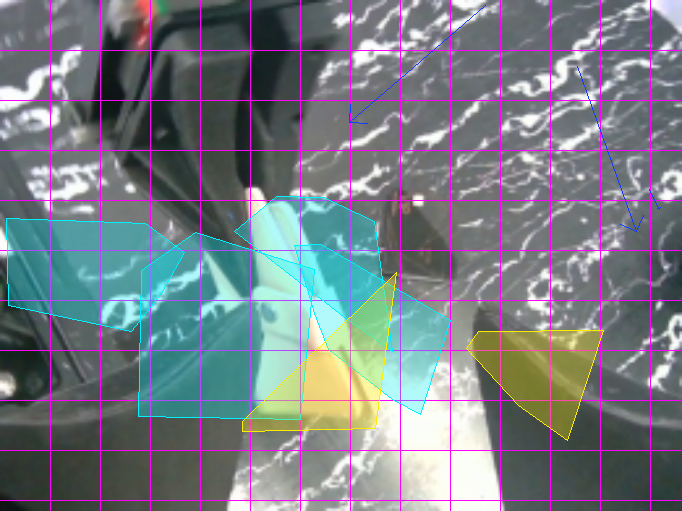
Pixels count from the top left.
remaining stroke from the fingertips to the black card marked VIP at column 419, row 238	20.7 cm
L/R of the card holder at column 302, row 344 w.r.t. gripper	left
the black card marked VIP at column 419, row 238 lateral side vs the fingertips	right
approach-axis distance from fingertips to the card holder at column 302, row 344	2.0 cm
